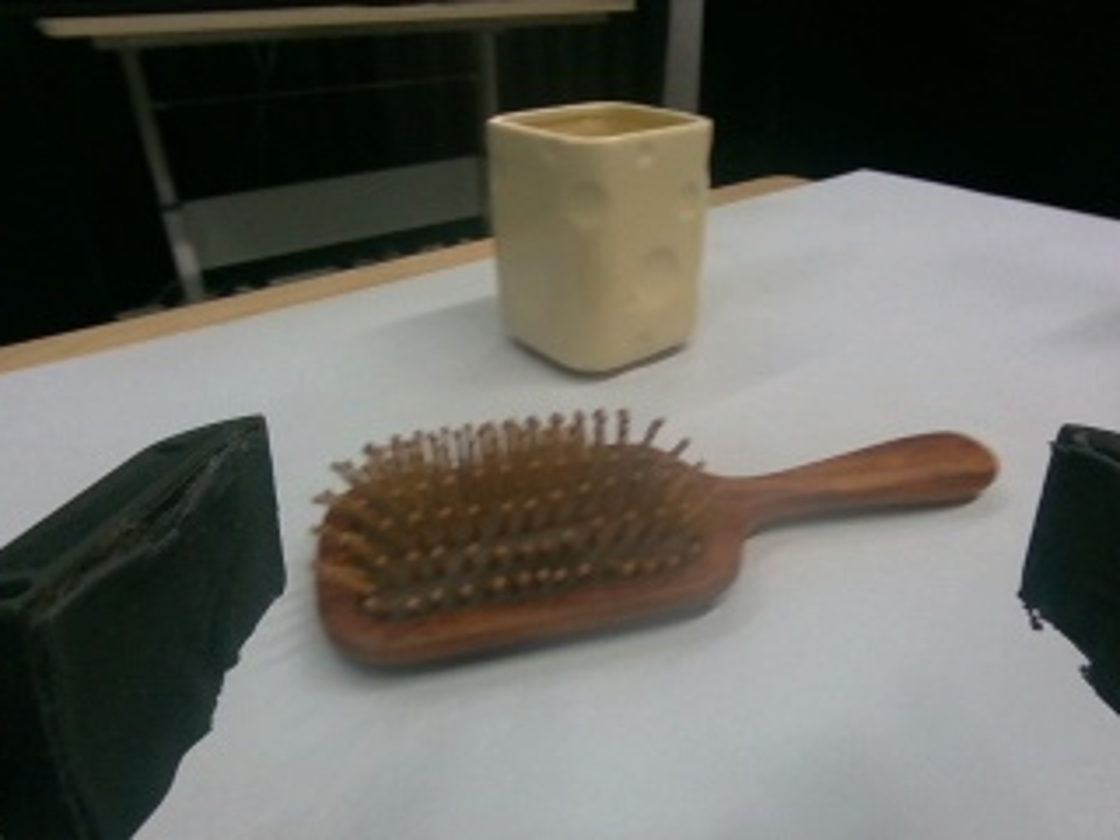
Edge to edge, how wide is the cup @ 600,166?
9.9 centimeters

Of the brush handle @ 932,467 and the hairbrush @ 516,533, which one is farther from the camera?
the brush handle

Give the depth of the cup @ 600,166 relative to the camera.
31.4 centimeters

